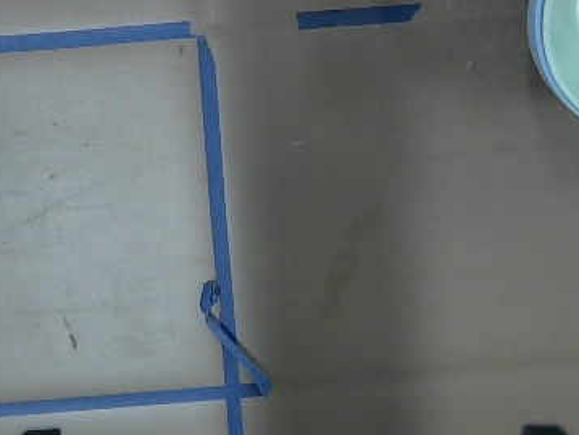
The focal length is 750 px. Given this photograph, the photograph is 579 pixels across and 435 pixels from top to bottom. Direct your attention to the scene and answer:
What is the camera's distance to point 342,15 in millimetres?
442

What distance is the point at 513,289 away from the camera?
1.640 feet

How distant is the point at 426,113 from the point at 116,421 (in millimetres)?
287

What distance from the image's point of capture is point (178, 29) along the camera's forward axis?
0.436 meters

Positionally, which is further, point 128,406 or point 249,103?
point 128,406

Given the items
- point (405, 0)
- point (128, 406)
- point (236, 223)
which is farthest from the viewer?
point (128, 406)

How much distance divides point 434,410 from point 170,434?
0.179 metres

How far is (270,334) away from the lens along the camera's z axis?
0.496 metres

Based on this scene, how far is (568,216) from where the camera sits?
0.489 metres

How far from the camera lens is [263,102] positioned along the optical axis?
1.483ft

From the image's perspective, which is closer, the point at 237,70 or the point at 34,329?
the point at 237,70

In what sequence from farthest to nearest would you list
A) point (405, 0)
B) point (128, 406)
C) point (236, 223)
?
point (128, 406)
point (236, 223)
point (405, 0)

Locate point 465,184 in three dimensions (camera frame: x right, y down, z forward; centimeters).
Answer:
(11.0, -2.1, 47.7)

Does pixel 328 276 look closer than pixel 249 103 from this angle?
No

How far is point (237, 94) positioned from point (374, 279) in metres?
0.149

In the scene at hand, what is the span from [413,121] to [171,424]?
256 millimetres

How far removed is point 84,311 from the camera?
481 mm

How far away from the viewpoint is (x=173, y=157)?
457mm

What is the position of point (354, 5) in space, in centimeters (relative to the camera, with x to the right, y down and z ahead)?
(3.8, -12.6, 44.0)

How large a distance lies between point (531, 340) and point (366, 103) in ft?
0.640

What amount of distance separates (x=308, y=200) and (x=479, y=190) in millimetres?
108

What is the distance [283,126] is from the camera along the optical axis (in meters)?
0.457

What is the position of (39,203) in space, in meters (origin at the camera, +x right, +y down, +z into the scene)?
(-0.156, -0.008, 0.458)
